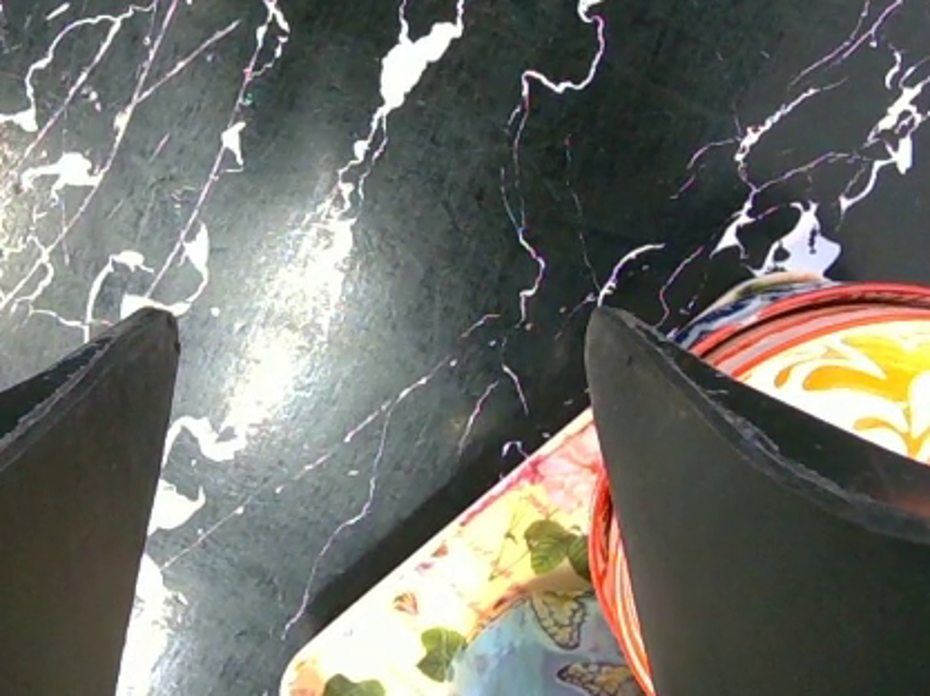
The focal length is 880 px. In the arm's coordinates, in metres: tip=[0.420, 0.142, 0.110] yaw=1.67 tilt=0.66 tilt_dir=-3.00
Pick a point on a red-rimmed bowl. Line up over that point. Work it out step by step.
Red-rimmed bowl: pixel (922, 389)
Spot straight below the gripper: (399, 214)
Offset right in the picture ≈ 0.130 m
Offset up in the picture ≈ -0.037 m
Picture right, in the arm's axes = (cos(yaw), sin(yaw)) = (cos(1.67), sin(1.67)) = (-0.099, 0.995)
Picture up, in the arm's axes = (-sin(yaw), cos(yaw)) = (-0.995, -0.099)
Move = offset right × picture right + offset up × picture up = 0.130 × (-0.099, 0.995) + (-0.037) × (-0.995, -0.099) = (0.024, 0.133) m
New position = tip + move = (0.420, 0.142) + (0.024, 0.133) = (0.444, 0.275) m
Length of the move = √(0.024² + 0.133²) = 0.135 m
Lined up to begin with (within 0.02 m)? 0.135 ≥ 0.02, so no
